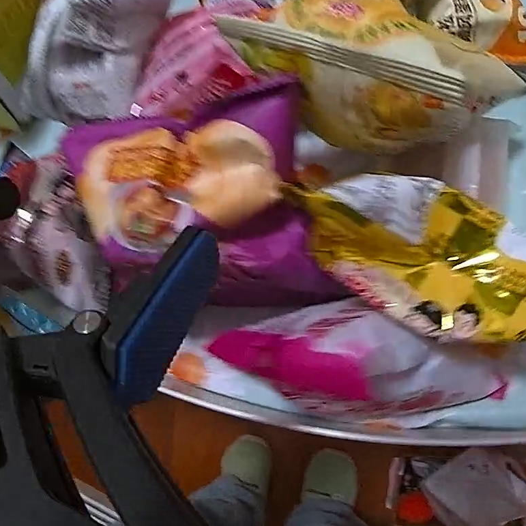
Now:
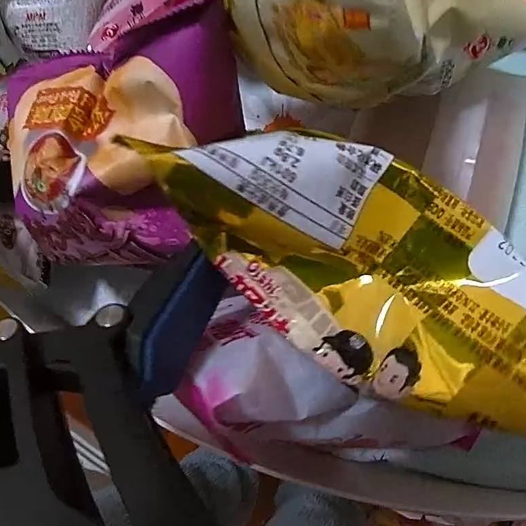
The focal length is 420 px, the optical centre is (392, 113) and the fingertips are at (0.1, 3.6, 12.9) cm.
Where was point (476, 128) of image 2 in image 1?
[475, 162]
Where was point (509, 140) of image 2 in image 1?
[498, 169]
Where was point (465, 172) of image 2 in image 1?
[471, 193]
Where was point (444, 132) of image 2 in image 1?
[452, 166]
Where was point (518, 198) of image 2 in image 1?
[508, 211]
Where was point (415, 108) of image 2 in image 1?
[428, 151]
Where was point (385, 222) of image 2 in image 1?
[440, 225]
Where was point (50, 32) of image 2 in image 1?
[98, 100]
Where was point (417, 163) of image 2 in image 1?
[452, 187]
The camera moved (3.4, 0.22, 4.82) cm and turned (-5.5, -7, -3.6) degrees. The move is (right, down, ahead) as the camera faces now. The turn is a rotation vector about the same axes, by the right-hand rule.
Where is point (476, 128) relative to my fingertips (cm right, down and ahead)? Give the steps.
Same point in image 1: (475, 162)
Lens distortion: small
With the camera's turn undone = (475, 162) rotated by (5.5, 7, 3.6) degrees = (527, 129)
Shift in x = 527 − 476 = 51 px
Pixels from centre = 527 − 392 = 135 px
Depth = (focal length × move right − pixels from centre × move ahead) ÷ shift = (420 × 3.4 − 135 × 4.82) ÷ 51 = (1428 − 650.7) ÷ 51 = 777.3 ÷ 51 = 15.2 cm
Right of the camera = (x − centre x) × depth ÷ focal length = (476 − 392) × 15.2 ÷ 420 = 3.0 cm
Down from the camera = (y − centre y) × depth ÷ focal length = (128 − 113) × 15.2 ÷ 420 = 0.5 cm
Offset = (right, down, depth) − fingertips = (3.0, 0.5, 15.2) − (0.1, 3.6, 12.9) = (2.9, -3.1, 2.3) cm
Is that point where the fingertips would close? no
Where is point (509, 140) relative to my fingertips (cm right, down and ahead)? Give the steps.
Same point in image 1: (498, 169)
Lens distortion: small
With the camera's turn undone = (498, 169) rotated by (5.5, 7, 3.6) degrees = (551, 138)
Shift in x = 551 − 509 = 42 px
Pixels from centre = 551 − 392 = 159 px
Depth = (focal length × move right − pixels from centre × move ahead) ÷ shift = (420 × 3.4 − 159 × 4.82) ÷ 42 = (1428 − 766.38) ÷ 42 = 661.62 ÷ 42 = 15.8 cm
Right of the camera = (x − centre x) × depth ÷ focal length = (509 − 392) × 15.8 ÷ 420 = 4.4 cm
Down from the camera = (y − centre y) × depth ÷ focal length = (140 − 113) × 15.8 ÷ 420 = 1.0 cm
Offset = (right, down, depth) − fingertips = (4.4, 1.0, 15.8) − (0.1, 3.6, 12.9) = (4.3, -2.6, 2.9) cm
Is that point where the fingertips would close? no
